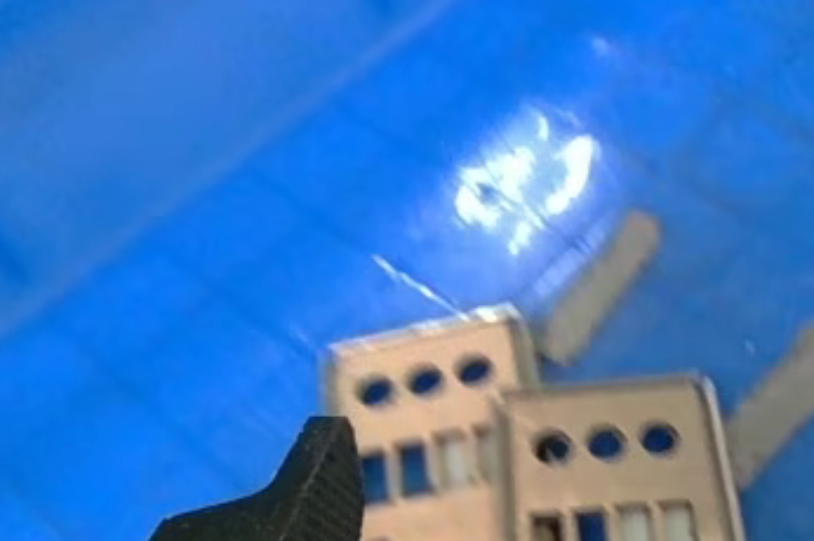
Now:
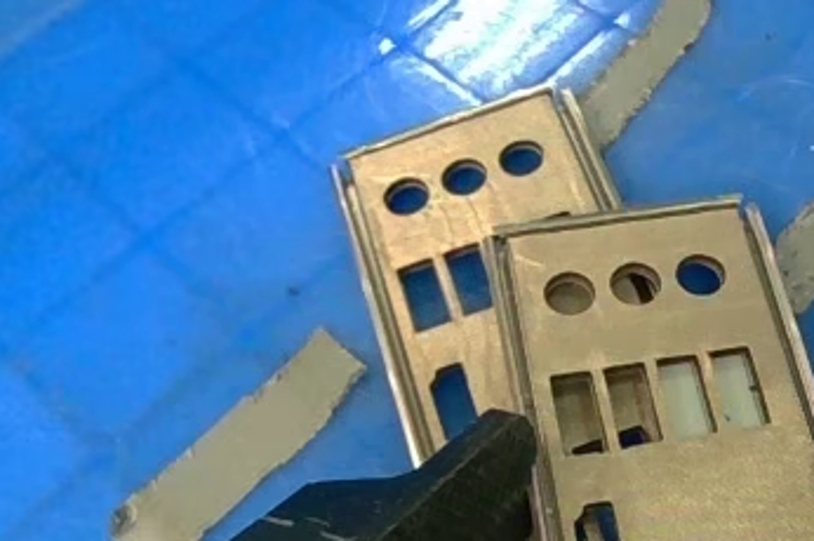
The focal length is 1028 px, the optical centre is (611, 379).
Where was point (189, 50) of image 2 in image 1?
[226, 279]
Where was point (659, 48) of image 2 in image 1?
[617, 266]
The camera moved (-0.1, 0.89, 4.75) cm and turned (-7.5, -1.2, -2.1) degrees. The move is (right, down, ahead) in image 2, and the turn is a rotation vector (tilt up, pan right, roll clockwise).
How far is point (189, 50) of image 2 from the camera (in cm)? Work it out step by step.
Match in image 1: (226, 279)
Lens distortion: small
With the camera's turn undone = (226, 279) rotated by (7.5, 1.2, 2.1) degrees = (248, 128)
Disparity in y = 128 - 50 = 78 px
Pixels from centre = 128 - 379 = -251 px
Depth = (focal length * move down - pixels from centre * move ahead) / disparity = (1028 * 0.89 - (-251) * 4.75) / 78 = (914.92 - (-1192.25)) / 78 = 2107.17 / 78 = 27.0 cm
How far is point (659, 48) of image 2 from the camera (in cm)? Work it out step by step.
Match in image 1: (617, 266)
Lens distortion: small
With the camera's turn undone = (617, 266) rotated by (7.5, 1.2, 2.1) degrees = (646, 128)
Disparity in y = 128 - 48 = 80 px
Pixels from centre = 128 - 379 = -251 px
Depth = (focal length * move down - pixels from centre * move ahead) / disparity = (1028 * 0.89 - (-251) * 4.75) / 80 = (914.92 - (-1192.25)) / 80 = 2107.17 / 80 = 26.3 cm
